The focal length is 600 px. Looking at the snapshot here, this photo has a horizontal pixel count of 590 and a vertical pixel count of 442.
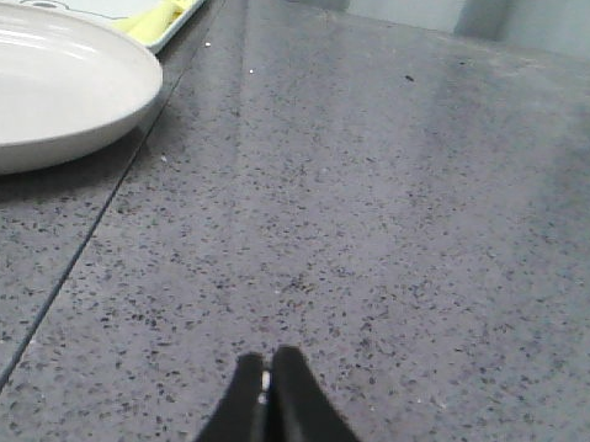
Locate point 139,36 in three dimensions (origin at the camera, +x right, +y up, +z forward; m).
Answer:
(-0.106, 0.127, 0.415)

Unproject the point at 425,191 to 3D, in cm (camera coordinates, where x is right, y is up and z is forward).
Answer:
(6.9, 1.6, 32.7)

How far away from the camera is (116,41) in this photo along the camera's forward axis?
35.7 cm

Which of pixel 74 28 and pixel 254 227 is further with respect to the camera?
pixel 74 28

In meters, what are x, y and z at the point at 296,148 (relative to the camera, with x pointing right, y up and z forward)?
(0.001, 0.041, 0.341)

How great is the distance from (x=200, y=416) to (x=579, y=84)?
20.81 inches

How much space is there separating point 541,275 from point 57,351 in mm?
206

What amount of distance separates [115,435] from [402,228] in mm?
169

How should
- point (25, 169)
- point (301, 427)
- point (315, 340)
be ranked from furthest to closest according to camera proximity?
point (25, 169), point (315, 340), point (301, 427)

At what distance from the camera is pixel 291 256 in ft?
0.82

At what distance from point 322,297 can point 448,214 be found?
0.354ft

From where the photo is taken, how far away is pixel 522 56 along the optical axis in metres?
0.63

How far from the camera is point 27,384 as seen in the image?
169 millimetres

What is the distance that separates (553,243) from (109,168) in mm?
218

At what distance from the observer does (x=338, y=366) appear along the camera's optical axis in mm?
201

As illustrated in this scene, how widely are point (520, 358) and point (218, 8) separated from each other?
1.474 ft

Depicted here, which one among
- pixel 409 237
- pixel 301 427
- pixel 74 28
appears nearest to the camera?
pixel 301 427

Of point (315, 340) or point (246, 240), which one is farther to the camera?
point (246, 240)

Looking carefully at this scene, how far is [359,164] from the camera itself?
1.114ft

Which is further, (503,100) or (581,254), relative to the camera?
(503,100)

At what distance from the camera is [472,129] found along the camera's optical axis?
42.2 cm

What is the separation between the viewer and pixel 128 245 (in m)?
0.23

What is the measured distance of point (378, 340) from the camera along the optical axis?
21.7 centimetres
